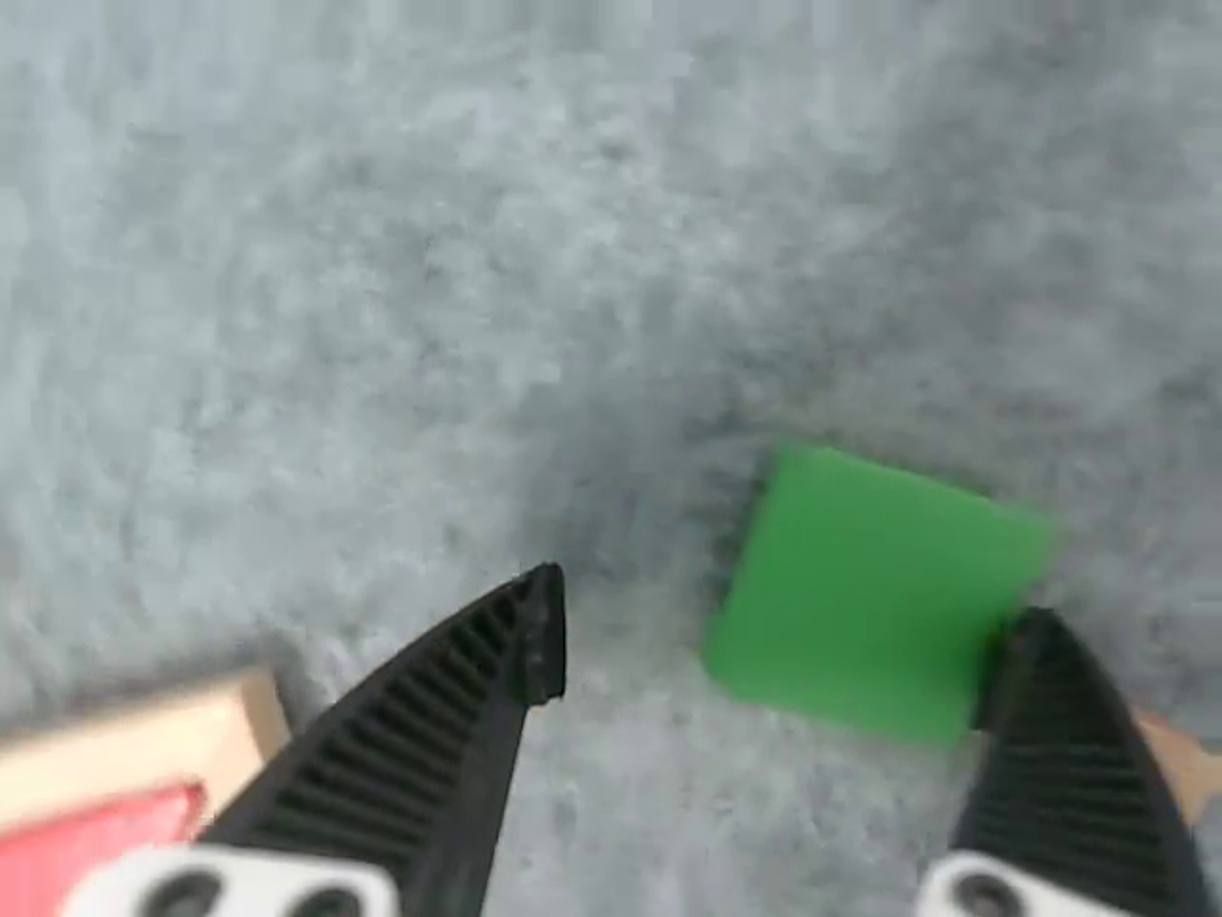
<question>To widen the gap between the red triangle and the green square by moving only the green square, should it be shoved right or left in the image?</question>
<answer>Right</answer>
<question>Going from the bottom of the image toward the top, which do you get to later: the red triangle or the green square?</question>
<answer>The green square</answer>
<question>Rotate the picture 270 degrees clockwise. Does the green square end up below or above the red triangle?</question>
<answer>Above</answer>
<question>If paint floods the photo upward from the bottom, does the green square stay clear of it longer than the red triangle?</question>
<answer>Yes</answer>
